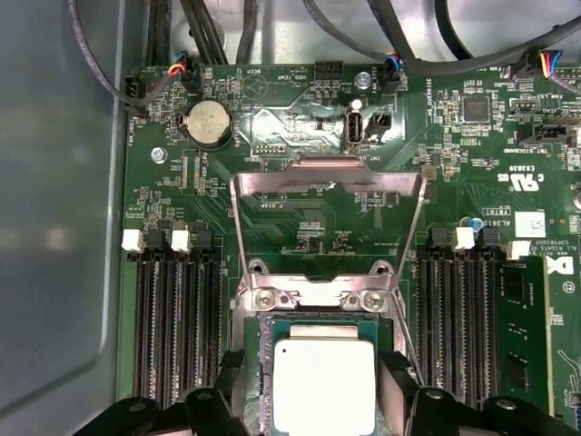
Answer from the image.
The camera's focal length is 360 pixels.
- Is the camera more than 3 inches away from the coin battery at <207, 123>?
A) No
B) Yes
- B)
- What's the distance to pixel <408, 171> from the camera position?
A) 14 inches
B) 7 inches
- B)
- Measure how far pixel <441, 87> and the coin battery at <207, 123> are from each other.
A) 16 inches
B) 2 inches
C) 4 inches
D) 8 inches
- C)
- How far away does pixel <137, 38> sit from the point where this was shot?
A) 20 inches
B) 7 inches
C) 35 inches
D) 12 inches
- B)
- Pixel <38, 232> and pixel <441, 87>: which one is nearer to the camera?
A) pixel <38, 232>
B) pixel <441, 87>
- A)
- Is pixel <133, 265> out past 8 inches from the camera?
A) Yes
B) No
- B)
